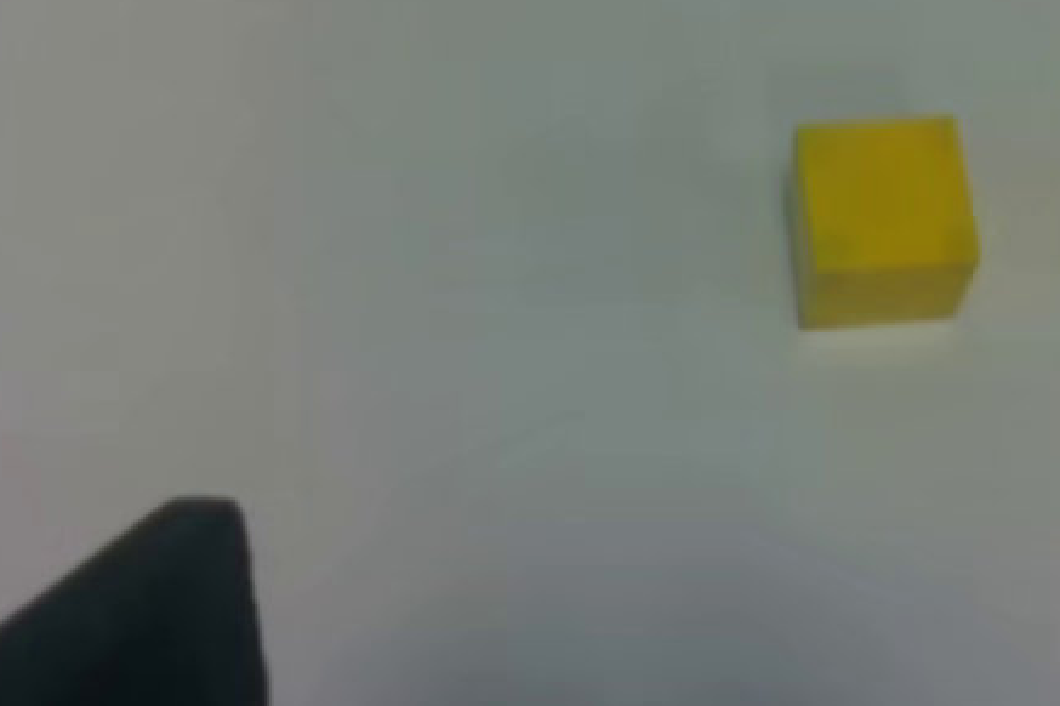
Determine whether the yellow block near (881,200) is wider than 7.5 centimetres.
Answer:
no
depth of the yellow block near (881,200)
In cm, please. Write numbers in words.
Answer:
thirty-three centimetres
